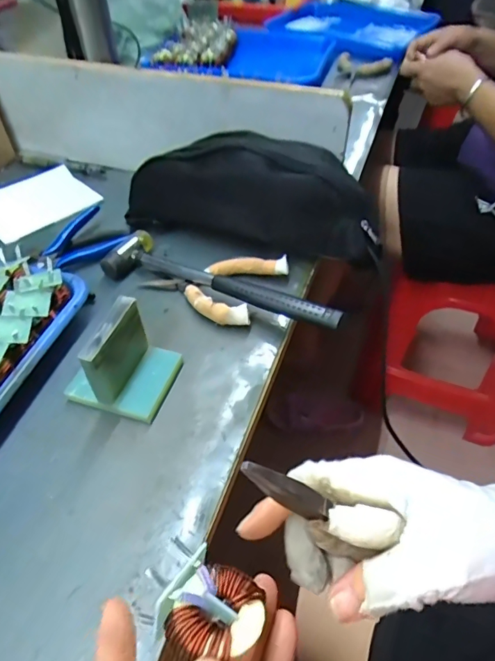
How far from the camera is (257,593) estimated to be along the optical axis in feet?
0.645

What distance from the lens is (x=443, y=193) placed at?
0.978 metres

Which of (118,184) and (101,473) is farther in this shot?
(118,184)

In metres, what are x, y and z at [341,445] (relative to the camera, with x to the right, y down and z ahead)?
(0.244, 0.300, 1.190)

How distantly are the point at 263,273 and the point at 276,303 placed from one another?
7.6 centimetres

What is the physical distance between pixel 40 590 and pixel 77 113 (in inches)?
22.03

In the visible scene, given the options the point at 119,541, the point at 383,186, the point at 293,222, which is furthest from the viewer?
the point at 383,186

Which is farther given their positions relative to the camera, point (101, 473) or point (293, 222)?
point (293, 222)

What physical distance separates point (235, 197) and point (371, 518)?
0.349 metres

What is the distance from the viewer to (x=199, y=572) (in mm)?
200

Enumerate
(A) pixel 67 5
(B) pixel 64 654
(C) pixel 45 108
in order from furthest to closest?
(A) pixel 67 5
(C) pixel 45 108
(B) pixel 64 654

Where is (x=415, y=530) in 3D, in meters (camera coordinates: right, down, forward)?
(0.077, 0.092, 0.210)

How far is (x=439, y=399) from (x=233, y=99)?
910 mm

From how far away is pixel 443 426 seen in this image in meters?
1.191

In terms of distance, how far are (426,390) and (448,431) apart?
15.1 cm

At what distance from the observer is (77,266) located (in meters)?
0.482

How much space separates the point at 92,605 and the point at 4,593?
0.054 meters

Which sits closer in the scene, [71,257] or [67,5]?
[71,257]

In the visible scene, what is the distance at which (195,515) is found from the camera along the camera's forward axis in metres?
0.304

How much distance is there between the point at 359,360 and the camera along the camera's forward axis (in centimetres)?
120.1

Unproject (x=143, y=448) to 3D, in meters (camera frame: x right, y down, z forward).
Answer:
(-0.077, 0.088, 0.340)

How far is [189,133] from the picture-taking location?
1.882ft

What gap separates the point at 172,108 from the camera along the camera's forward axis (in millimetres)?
559
